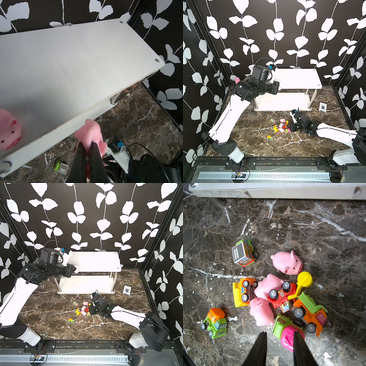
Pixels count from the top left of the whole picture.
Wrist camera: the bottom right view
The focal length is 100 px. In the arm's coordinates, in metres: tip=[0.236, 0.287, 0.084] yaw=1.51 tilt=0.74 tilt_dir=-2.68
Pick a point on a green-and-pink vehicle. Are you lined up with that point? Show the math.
Green-and-pink vehicle: at (285, 329)
Where the gripper would land, going straight down: (297, 320)
Offset right in the picture ≈ -0.010 m
Offset up in the picture ≈ -0.007 m
Picture right, in the arm's axes = (cos(yaw), sin(yaw)) = (cos(1.51), sin(1.51)) = (0.061, 0.998)
Picture up, in the arm's axes = (-sin(yaw), cos(yaw)) = (-0.998, 0.061)
Move = offset right × picture right + offset up × picture up = -0.010 × (0.061, 0.998) + (-0.007) × (-0.998, 0.061) = (0.006, -0.010) m
New position = tip + move = (0.236, 0.287) + (0.006, -0.010) = (0.242, 0.277) m
Distance to move = √(0.006² + (-0.010)²) = 0.012 m
Lined up (within 0.02 m)? 0.012 < 0.02, so yes
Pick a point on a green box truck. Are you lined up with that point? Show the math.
Green box truck: at (244, 252)
Where the gripper would land, going straight down: (297, 320)
Offset right in the picture ≈ -0.078 m
Offset up in the picture ≈ 0.099 m
Picture right, in the arm's axes = (cos(yaw), sin(yaw)) = (cos(1.51), sin(1.51)) = (0.061, 0.998)
Picture up, in the arm's axes = (-sin(yaw), cos(yaw)) = (-0.998, 0.061)
Move = offset right × picture right + offset up × picture up = -0.078 × (0.061, 0.998) + 0.099 × (-0.998, 0.061) = (-0.104, -0.072) m
New position = tip + move = (0.236, 0.287) + (-0.104, -0.072) = (0.132, 0.215) m
Distance to move = √((-0.104)² + (-0.072)²) = 0.126 m
Lined up (within 0.02 m)? 0.126 ≥ 0.02, so no
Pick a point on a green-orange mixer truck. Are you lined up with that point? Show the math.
Green-orange mixer truck: at (215, 322)
Where the gripper would land, going straight down: (297, 320)
Offset right in the picture ≈ -0.152 m
Offset up in the picture ≈ -0.013 m
Picture right, in the arm's axes = (cos(yaw), sin(yaw)) = (cos(1.51), sin(1.51)) = (0.061, 0.998)
Picture up, in the arm's axes = (-sin(yaw), cos(yaw)) = (-0.998, 0.061)
Move = offset right × picture right + offset up × picture up = -0.152 × (0.061, 0.998) + (-0.013) × (-0.998, 0.061) = (0.004, -0.152) m
New position = tip + move = (0.236, 0.287) + (0.004, -0.152) = (0.240, 0.135) m
Distance to move = √(0.004² + (-0.152)²) = 0.152 m
Lined up (within 0.02 m)? 0.152 ≥ 0.02, so no
